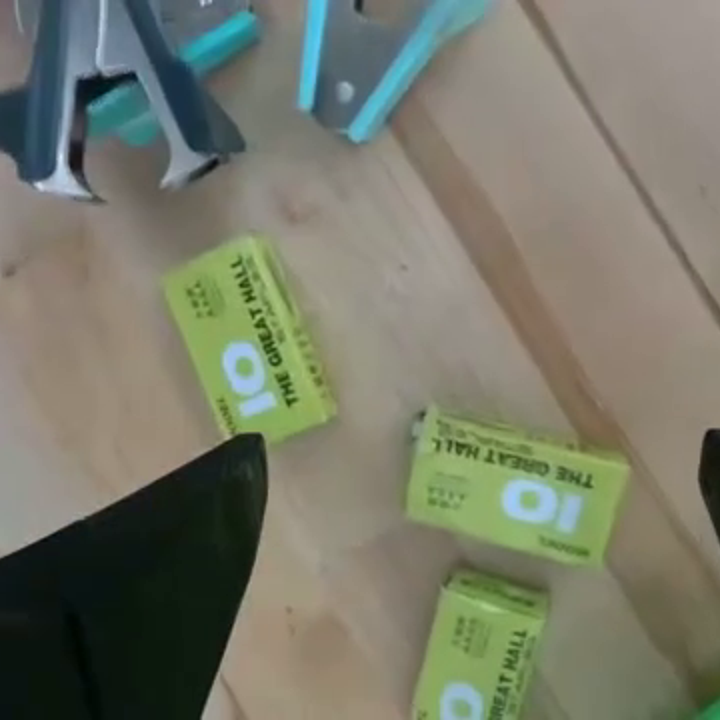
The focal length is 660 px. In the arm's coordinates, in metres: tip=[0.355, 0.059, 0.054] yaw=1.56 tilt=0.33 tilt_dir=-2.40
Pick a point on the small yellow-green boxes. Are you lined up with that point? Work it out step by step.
Small yellow-green boxes: at (521, 487)
Going straight down, the gripper lands at: (537, 400)
Error right in the image ~ -0.003 m
Error up in the image ~ -0.019 m
Image right, in the arm's axes = (cos(yaw), sin(yaw)) = (cos(1.56), sin(1.56)) = (0.011, 1.000)
Image up, in the arm's axes = (-sin(yaw), cos(yaw)) = (-1.000, 0.011)
Move = error right * image right + error up * image up = -0.003 * (0.011, 1.000) + (-0.019) * (-1.000, 0.011) = (0.019, -0.003) m
Goal = tip + move = (0.355, 0.059) + (0.019, -0.003) = (0.374, 0.056) m
Distance to move = sqrt(0.019**2 + (-0.003)**2) = 0.019 m
Lined up (within 0.02 m)? 0.019 < 0.02, so yes
